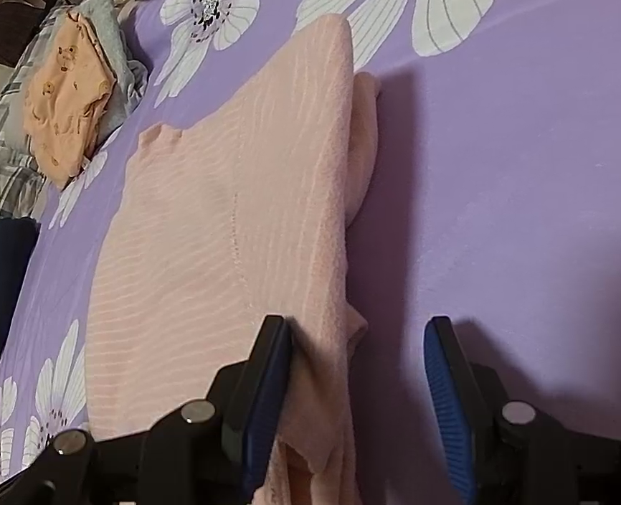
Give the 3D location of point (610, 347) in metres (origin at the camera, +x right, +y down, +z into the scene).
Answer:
(0.077, 0.027, 0.094)

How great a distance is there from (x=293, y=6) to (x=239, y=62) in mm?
65

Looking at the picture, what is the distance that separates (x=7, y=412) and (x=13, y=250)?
1.032 ft

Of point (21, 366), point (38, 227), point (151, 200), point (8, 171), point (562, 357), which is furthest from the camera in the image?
point (8, 171)

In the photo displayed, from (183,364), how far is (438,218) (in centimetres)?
11.5

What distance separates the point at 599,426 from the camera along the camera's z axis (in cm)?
8.9

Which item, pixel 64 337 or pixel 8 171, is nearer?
pixel 64 337

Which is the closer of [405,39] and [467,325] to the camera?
[467,325]

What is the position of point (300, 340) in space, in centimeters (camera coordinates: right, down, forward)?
(-0.3, 2.5, 12.6)

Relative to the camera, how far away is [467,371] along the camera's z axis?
0.090 metres

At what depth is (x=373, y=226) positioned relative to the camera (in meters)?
0.169

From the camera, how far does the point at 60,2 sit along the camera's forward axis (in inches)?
46.07

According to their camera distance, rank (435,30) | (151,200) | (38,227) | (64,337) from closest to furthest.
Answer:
(435,30) < (151,200) < (64,337) < (38,227)

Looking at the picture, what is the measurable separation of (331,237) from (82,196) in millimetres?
540

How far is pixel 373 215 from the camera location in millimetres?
171

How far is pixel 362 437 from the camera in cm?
13.6

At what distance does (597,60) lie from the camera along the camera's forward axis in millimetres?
122

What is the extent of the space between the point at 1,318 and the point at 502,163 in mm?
826

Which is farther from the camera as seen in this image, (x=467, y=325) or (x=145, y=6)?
(x=145, y=6)

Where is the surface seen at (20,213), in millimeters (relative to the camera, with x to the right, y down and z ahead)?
(-681, -75, 864)

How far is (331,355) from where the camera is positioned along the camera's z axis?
11.9cm

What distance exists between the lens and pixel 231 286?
6.62 inches

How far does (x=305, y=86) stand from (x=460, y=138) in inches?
2.50
